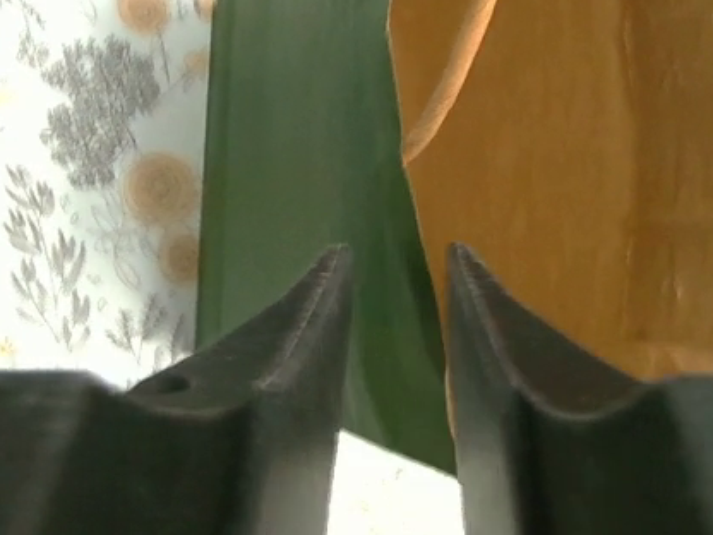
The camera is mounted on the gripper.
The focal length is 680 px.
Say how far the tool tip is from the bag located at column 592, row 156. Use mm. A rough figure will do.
174 millimetres
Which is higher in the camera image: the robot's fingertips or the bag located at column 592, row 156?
the bag located at column 592, row 156
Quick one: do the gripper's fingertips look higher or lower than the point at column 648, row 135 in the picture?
lower
